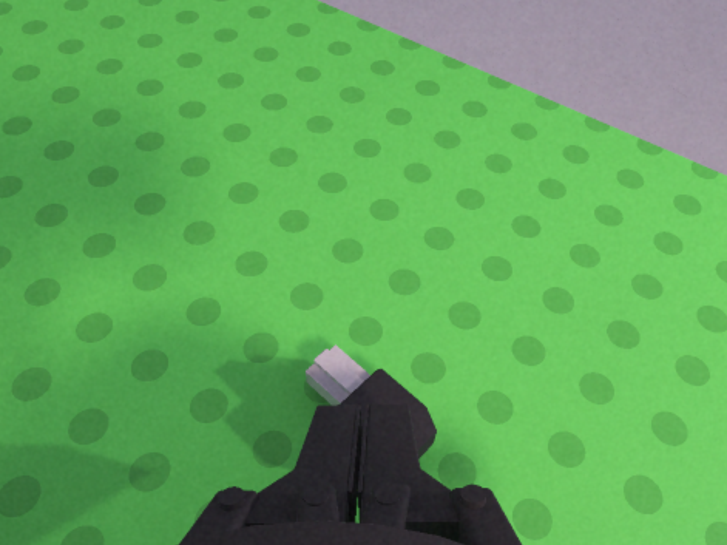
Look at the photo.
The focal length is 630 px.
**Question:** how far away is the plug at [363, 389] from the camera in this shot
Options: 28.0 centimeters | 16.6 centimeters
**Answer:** 16.6 centimeters

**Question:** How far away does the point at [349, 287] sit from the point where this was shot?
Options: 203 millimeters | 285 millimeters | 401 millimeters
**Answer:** 203 millimeters

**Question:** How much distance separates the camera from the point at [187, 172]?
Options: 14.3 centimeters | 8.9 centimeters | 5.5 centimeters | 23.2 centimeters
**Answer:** 23.2 centimeters

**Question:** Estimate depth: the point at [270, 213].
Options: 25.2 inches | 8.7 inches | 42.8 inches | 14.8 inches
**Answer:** 8.7 inches

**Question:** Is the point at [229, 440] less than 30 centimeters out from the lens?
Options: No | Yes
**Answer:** Yes

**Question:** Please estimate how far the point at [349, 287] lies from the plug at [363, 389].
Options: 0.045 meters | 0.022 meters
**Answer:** 0.045 meters

